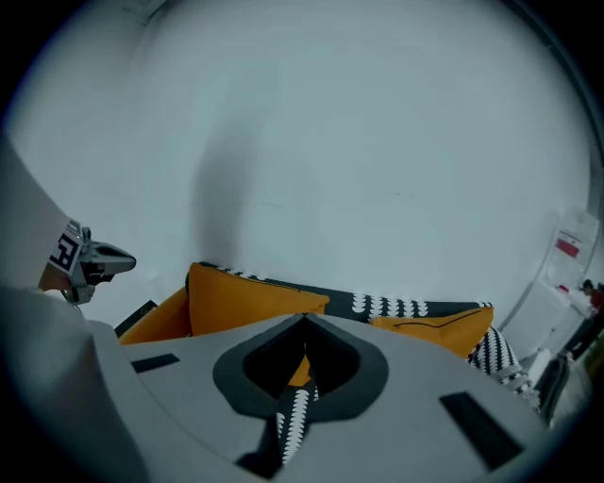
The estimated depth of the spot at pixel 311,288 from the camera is 507 mm.
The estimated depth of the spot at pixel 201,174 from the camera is 429 mm.
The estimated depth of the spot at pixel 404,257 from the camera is 402 mm.
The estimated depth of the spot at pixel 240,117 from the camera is 331 mm.
